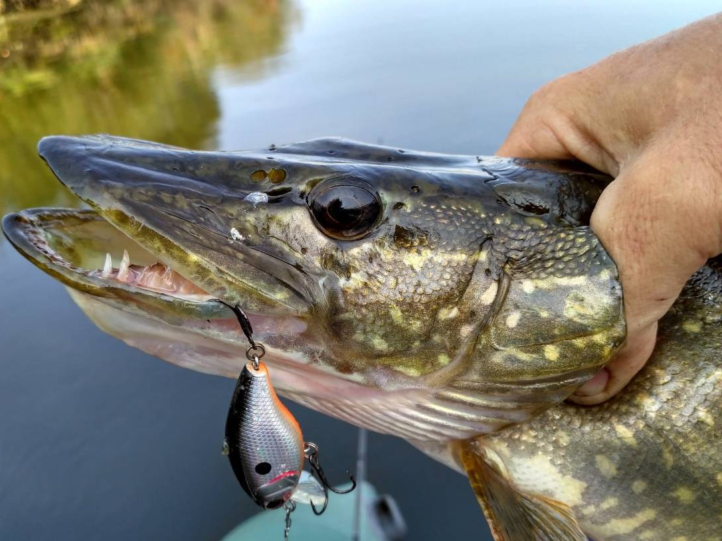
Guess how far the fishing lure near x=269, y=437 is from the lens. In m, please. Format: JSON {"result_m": 0.172}
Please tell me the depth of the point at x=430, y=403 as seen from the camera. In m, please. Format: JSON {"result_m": 0.188}
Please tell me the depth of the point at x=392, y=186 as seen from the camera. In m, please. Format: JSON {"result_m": 0.177}
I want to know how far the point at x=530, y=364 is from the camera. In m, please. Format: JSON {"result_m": 0.178}
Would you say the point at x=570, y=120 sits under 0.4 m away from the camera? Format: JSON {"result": true}
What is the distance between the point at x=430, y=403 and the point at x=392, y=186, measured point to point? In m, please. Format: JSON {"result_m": 0.062}
